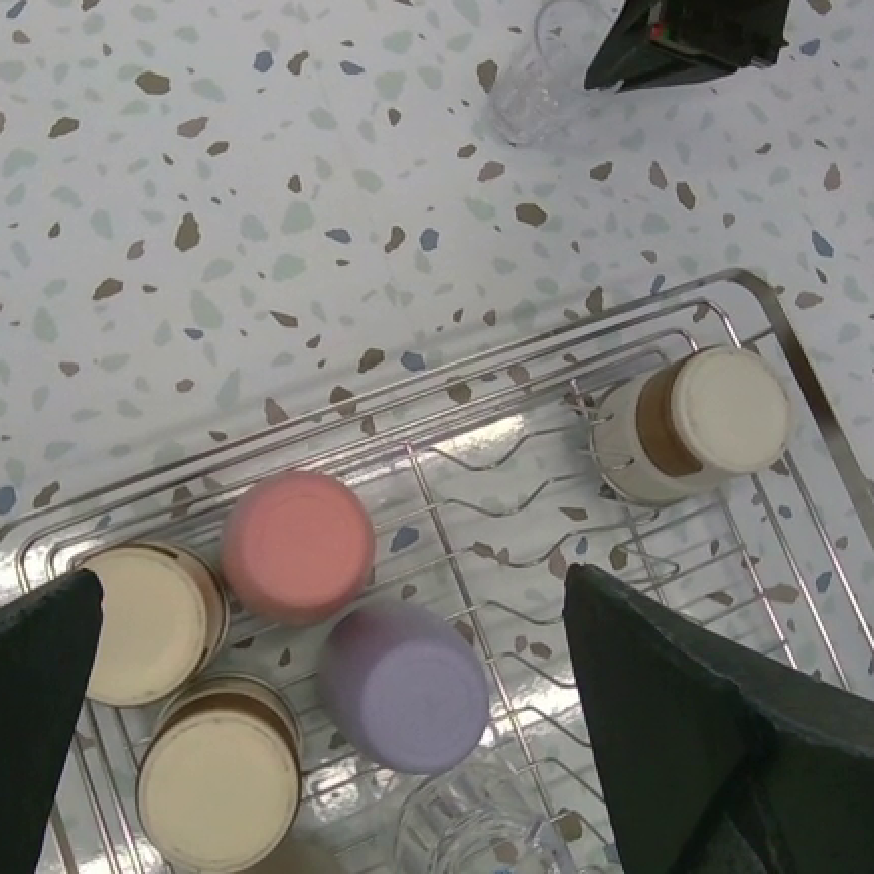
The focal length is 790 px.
<question>Pretend the robot grabs the red-pink cup at [299, 532] and brings it to the dish rack at [466, 458]. Does the gripper carry it left or right in the frame?
(A) right
(B) left</question>
<answer>(A)</answer>
<question>vertically in the picture, does the lavender cup at [401, 679] go down or up to reach the dish rack at [466, 458]?
(A) down
(B) up</question>
<answer>(B)</answer>
<question>For moving the red-pink cup at [299, 532] to the lavender cup at [401, 679], state the direction in the image: up or down.
(A) down
(B) up</question>
<answer>(A)</answer>
<question>To be at the dish rack at [466, 458], must the red-pink cup at [299, 532] go farther from the camera or closer to it?
(A) farther
(B) closer</question>
<answer>(A)</answer>
<question>Which sideways direction, as seen in the image, moves the gripper away from the lavender cup at [401, 679]?
(A) left
(B) right</question>
<answer>(A)</answer>
<question>Would a robot that picked up the lavender cup at [401, 679] and carried it to the dish rack at [466, 458] need to move it farther from the camera or closer to the camera?
(A) farther
(B) closer</question>
<answer>(A)</answer>
